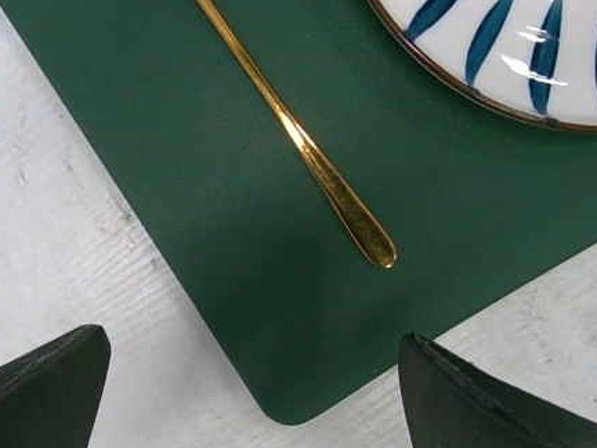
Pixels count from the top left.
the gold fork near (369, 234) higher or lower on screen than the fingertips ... higher
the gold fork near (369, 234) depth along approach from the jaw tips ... 6.9 centimetres
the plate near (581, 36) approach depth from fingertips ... 11.4 centimetres
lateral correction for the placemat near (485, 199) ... right 8.8 centimetres
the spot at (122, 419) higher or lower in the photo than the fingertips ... lower
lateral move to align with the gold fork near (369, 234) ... right 4.3 centimetres
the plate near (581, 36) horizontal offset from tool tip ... right 11.7 centimetres
